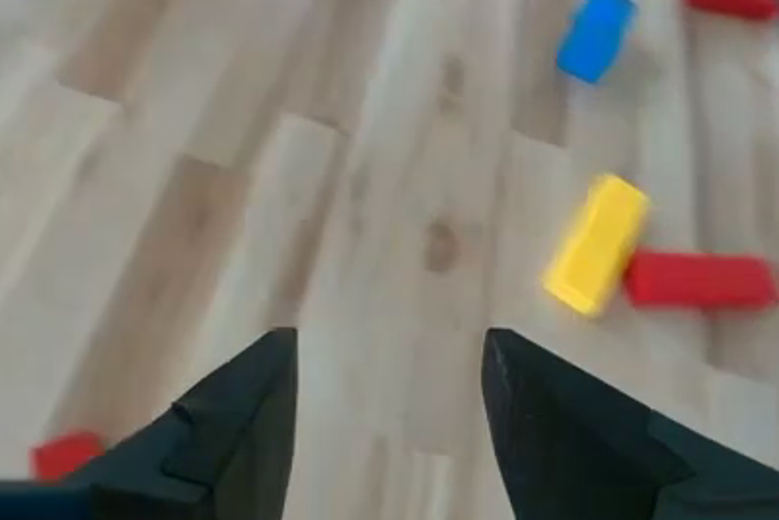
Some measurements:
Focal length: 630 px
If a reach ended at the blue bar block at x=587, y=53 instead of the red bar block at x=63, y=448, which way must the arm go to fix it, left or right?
left

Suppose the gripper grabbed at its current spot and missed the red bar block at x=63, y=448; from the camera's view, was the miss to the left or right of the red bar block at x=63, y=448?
right

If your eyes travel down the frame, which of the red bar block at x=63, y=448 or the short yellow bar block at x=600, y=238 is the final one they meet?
the red bar block

